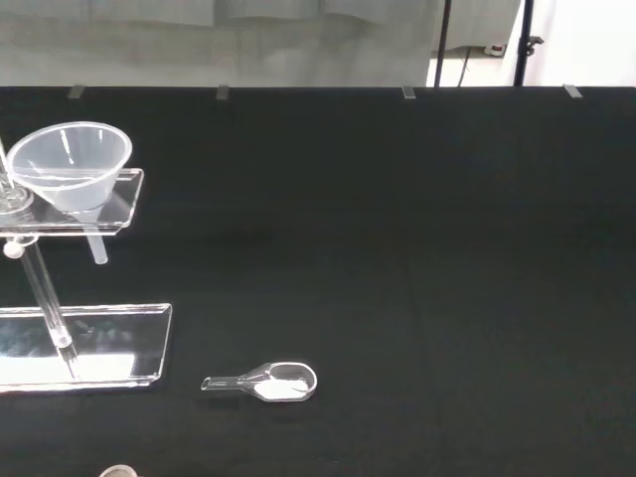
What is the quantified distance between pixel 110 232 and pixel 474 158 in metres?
0.577

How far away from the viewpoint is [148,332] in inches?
24.42

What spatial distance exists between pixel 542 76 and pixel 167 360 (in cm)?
114.7

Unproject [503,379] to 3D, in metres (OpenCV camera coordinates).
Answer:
(0.177, 0.136, 0.592)

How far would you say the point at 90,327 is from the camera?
62.2cm

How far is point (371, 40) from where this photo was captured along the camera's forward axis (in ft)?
4.080

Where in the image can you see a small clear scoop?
(264, 380)

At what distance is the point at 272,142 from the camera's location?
897 mm

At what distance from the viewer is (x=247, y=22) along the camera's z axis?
120.6cm

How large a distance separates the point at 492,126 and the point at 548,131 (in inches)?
3.31

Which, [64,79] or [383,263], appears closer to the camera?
[383,263]

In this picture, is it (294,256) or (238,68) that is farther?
(238,68)

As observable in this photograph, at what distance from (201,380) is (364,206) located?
32.4 centimetres

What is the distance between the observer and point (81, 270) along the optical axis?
68.4 cm

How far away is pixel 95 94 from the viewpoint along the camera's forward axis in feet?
3.228

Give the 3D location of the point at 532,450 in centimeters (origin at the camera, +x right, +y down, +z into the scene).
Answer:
(18.5, 18.5, 53.6)

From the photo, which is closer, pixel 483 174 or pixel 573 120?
pixel 483 174

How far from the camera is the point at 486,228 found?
30.15 inches
